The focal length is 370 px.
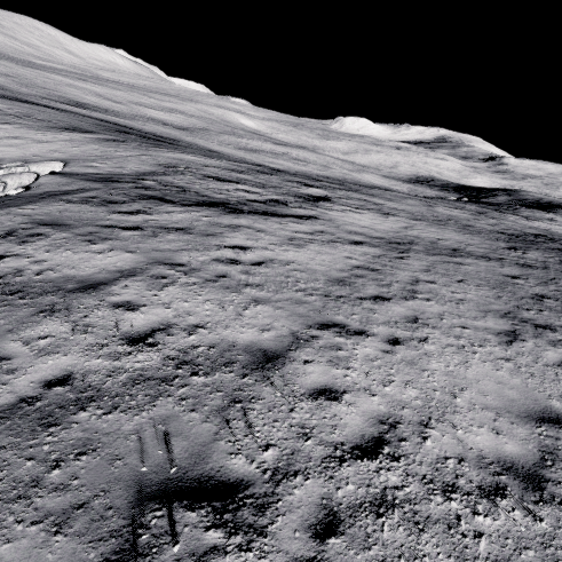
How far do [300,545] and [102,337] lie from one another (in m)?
4.46

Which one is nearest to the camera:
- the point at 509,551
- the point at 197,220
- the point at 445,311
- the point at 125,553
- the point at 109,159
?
the point at 125,553

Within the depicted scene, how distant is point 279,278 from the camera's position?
9.13 metres

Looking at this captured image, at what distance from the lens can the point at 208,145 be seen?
196 ft

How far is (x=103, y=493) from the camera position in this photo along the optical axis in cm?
388

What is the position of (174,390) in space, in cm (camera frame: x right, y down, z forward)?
(-156, 161, 536)

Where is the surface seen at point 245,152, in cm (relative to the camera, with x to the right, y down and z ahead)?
(-636, -2307, 6592)

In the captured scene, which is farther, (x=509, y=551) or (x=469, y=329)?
(x=469, y=329)

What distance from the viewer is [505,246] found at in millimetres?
17811

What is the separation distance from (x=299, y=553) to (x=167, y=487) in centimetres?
153

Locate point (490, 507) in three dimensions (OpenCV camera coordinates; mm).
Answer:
(2552, 2759, 4452)

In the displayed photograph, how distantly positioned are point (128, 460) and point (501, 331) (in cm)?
836

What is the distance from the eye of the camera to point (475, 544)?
158 inches

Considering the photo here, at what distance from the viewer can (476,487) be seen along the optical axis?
184 inches

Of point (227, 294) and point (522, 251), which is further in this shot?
point (522, 251)

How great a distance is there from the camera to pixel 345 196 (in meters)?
22.2

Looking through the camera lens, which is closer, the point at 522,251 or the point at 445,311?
the point at 445,311

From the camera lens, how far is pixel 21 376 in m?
5.31

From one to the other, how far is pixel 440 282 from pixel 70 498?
1037 centimetres

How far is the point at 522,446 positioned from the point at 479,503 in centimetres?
153

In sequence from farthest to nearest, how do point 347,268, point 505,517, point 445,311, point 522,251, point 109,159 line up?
point 109,159 → point 522,251 → point 347,268 → point 445,311 → point 505,517

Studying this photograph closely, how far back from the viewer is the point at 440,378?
6551 mm

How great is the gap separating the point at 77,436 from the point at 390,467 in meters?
3.95
